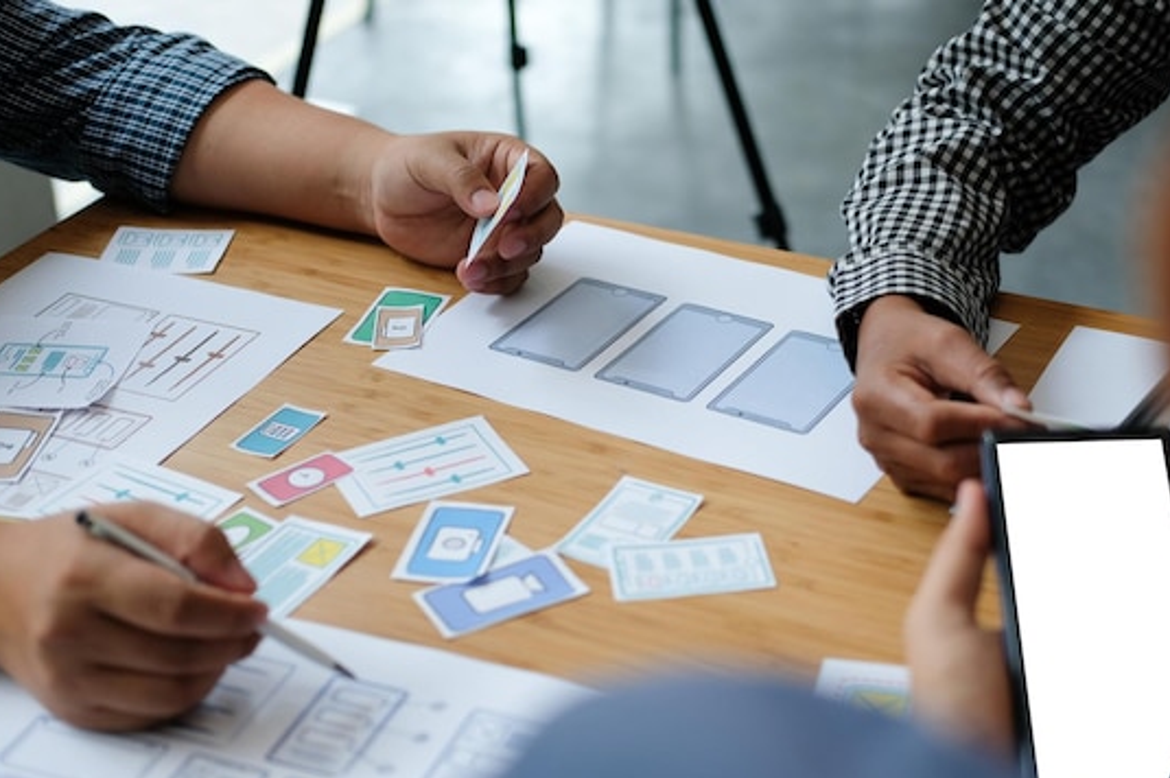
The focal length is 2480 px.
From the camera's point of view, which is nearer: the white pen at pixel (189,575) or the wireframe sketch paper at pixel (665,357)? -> the white pen
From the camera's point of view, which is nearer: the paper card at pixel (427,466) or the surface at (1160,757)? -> the surface at (1160,757)
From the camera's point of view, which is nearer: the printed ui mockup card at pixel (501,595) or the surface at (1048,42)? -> the printed ui mockup card at pixel (501,595)
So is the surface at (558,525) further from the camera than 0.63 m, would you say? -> yes
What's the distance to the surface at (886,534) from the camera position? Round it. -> ~130 cm
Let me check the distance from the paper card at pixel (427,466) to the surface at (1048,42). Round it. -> ~48 cm
